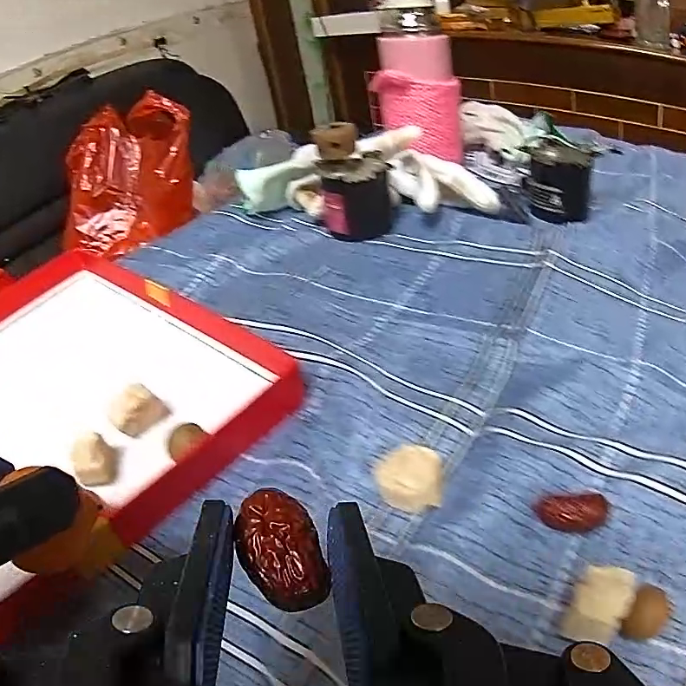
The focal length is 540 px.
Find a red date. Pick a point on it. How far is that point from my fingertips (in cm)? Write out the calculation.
Where the fingertips would meet: pixel (280, 527), depth ≈ 12.9 cm
Red date: pixel (282, 560), depth ≈ 11.3 cm
Forward = object depth − fingertip depth = 11.3 − 12.9 = -1.6 cm
Right of the fingertips ≈ 0.0 cm
Down from the fingertips ≈ 0.3 cm
Distance = √(forward² + right² + down²) = √((-1.6)² + 0.0² + 0.3²) = 1.6 cm
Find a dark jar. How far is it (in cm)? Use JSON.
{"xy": [354, 192], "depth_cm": 39.0}
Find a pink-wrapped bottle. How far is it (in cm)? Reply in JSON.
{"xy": [416, 92], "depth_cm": 43.1}
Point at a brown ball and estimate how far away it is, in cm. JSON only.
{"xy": [648, 613], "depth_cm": 14.1}
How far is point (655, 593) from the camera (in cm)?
14.6
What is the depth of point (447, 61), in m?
0.42
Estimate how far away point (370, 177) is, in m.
0.38
